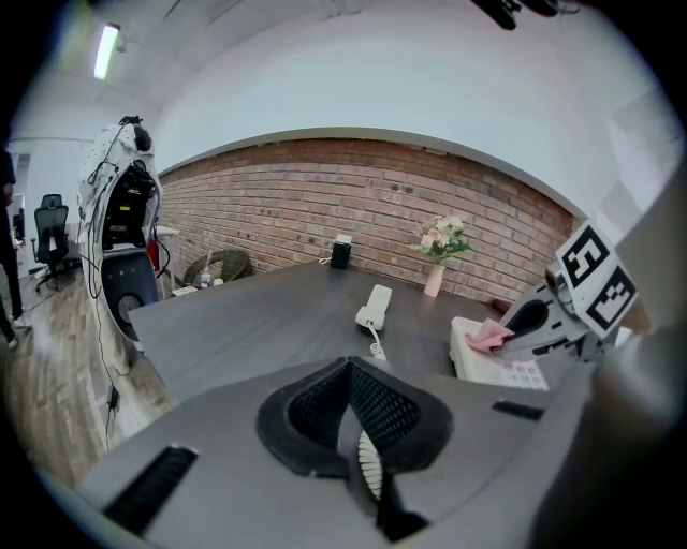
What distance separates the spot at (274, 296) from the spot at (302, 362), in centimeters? ~20.2 cm
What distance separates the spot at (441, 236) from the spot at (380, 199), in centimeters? ~38.1 cm
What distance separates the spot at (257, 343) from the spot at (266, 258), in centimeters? ~92.1 cm
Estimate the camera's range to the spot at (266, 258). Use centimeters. ~100.5 cm
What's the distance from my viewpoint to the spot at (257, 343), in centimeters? ~20.1 cm
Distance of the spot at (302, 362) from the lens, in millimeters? ~190 mm
